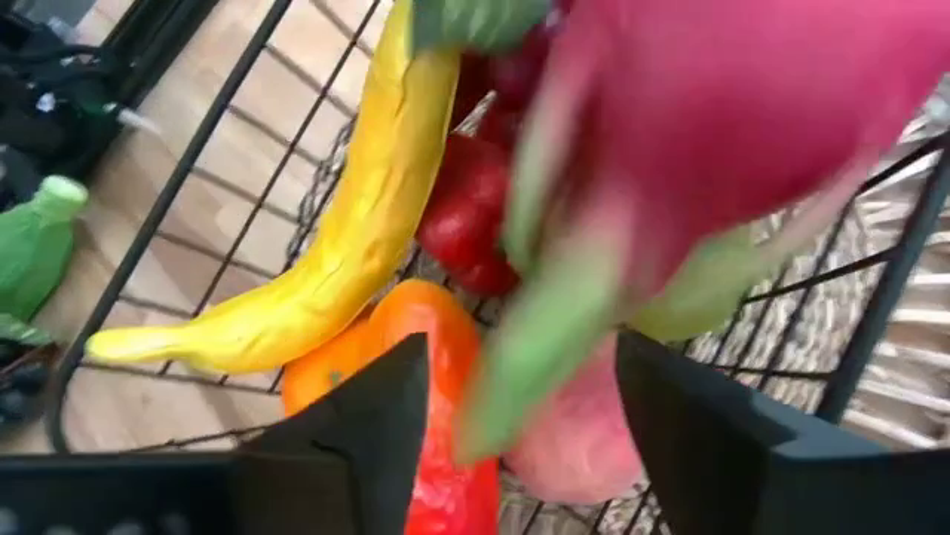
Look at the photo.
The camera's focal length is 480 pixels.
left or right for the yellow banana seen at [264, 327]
left
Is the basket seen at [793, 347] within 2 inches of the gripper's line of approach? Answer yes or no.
no
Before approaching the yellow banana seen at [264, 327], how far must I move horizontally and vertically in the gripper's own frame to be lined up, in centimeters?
left 9.9 centimeters; down 3.5 centimeters
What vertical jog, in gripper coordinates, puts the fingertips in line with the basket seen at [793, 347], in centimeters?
down 5.1 centimeters
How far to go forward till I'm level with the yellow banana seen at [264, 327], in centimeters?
7.6 centimeters
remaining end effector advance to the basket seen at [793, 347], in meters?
0.088 meters
